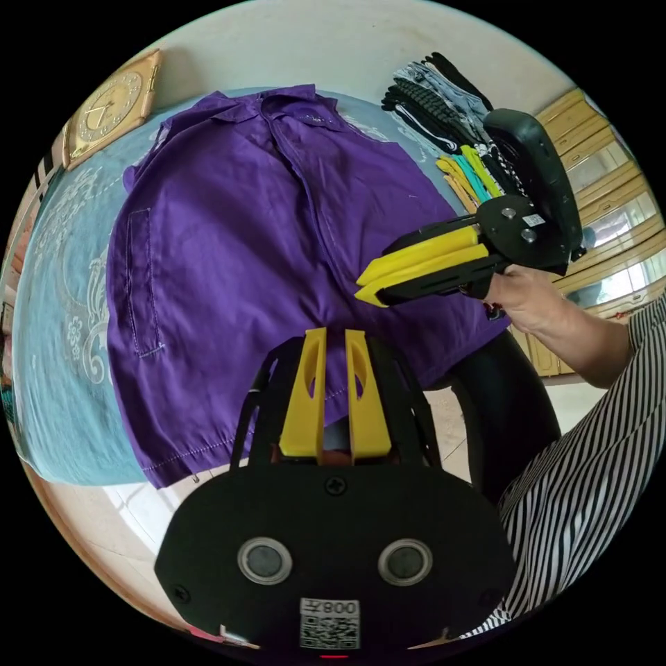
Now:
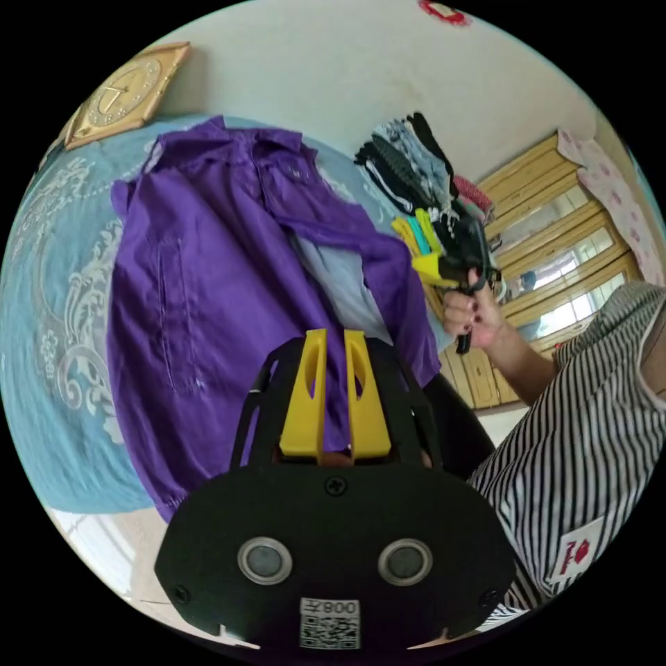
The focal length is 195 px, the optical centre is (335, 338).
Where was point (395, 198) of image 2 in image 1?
[436, 138]
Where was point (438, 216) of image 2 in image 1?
[487, 151]
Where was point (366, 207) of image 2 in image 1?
[405, 147]
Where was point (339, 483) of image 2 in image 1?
on the gripper
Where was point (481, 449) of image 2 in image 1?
[543, 429]
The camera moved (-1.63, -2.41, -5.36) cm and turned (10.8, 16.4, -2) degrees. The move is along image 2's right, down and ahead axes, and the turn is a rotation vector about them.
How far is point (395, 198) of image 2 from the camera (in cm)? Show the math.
Same point in image 1: (436, 138)
Lens distortion: too large to triangulate
Depth ≈ 69.4 cm
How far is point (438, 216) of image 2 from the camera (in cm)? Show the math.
Same point in image 1: (487, 151)
Lens distortion: too large to triangulate
Depth ≈ 53.7 cm
